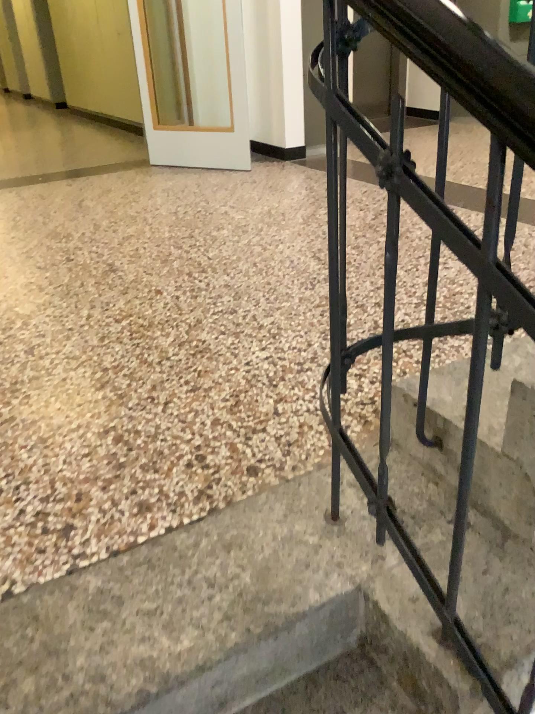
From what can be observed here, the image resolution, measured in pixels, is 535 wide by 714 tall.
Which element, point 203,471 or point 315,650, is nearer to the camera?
point 315,650

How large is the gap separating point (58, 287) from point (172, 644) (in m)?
1.83

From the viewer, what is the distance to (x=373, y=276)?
2.39 metres

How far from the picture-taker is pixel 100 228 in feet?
10.6

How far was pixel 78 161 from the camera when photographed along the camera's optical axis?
4.87m

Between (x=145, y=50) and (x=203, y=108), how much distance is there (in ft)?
1.91

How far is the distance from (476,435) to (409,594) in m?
0.31

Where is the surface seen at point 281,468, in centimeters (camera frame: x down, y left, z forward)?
(27, -3, 135)

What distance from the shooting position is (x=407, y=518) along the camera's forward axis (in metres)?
1.16

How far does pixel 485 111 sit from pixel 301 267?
1922mm

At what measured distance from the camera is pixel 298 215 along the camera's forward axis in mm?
3229

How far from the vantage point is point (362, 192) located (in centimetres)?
370

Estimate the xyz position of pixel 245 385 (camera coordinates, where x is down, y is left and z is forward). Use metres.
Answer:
(0.10, 0.06, 1.67)

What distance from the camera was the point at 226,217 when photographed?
3.28 meters

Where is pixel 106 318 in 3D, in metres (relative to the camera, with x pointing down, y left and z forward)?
(-0.11, 0.58, 2.15)

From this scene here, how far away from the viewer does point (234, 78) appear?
405 centimetres

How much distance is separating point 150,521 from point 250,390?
53cm

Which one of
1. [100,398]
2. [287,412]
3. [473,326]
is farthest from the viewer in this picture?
[100,398]

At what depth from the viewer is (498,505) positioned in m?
1.11

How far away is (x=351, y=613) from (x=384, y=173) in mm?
755

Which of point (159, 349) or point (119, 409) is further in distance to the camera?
point (159, 349)

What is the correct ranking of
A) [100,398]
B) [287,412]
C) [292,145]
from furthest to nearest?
[292,145]
[100,398]
[287,412]

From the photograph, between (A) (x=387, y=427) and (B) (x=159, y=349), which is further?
(B) (x=159, y=349)
